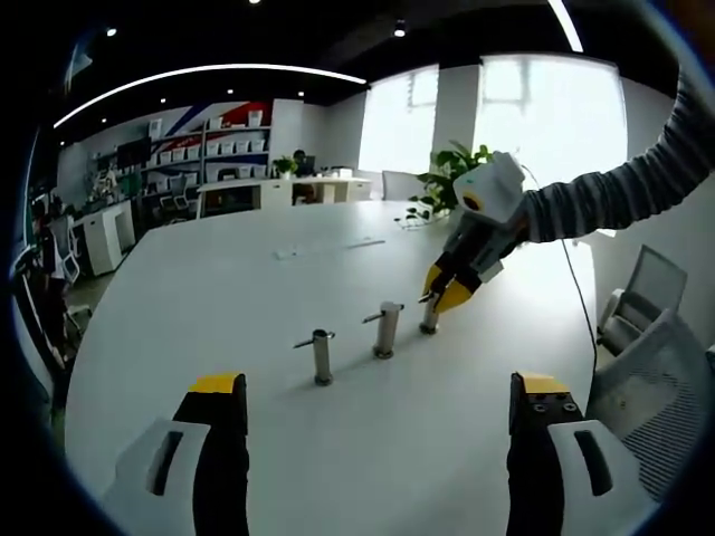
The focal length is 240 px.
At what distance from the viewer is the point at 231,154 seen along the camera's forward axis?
3.859 meters

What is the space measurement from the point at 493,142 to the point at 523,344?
2.761 metres

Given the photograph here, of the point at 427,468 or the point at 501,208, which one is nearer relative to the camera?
the point at 427,468

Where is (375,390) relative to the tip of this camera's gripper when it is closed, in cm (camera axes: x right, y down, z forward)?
(0.0, 5.9, 10.1)

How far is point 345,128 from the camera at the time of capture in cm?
444.4

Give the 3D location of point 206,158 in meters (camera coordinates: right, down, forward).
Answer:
(-3.390, -2.344, 3.543)

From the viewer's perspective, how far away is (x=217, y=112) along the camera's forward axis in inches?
136.59

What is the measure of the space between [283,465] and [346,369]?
127 mm

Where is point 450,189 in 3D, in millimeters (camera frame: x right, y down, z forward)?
(294, -312, 815)

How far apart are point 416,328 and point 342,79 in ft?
17.702

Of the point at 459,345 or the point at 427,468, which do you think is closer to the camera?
the point at 427,468

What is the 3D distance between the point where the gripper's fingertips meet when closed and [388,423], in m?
0.102

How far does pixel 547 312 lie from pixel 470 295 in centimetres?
26.8

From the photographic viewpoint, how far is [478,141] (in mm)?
2292

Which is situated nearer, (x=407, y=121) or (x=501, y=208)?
(x=501, y=208)

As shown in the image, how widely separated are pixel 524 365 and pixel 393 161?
3868mm

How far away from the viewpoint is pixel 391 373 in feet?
0.786

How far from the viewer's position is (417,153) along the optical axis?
3.181 meters

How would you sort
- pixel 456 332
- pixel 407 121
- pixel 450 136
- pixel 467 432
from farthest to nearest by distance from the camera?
pixel 407 121 → pixel 450 136 → pixel 456 332 → pixel 467 432

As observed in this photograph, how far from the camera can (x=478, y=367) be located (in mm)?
249

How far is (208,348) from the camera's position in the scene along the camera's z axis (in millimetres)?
228

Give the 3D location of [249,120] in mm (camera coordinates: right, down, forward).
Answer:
(-2635, -3289, 3824)

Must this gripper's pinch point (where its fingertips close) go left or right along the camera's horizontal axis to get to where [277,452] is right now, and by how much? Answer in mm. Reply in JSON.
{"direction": "left", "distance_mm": 80}

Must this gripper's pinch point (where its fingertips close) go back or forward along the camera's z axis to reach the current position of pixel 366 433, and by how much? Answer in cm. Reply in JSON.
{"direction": "forward", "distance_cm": 5.5}

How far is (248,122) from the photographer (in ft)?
12.600

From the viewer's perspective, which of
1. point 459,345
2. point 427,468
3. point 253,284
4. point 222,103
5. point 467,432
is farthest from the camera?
point 222,103

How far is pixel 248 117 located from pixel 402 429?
18.856 feet
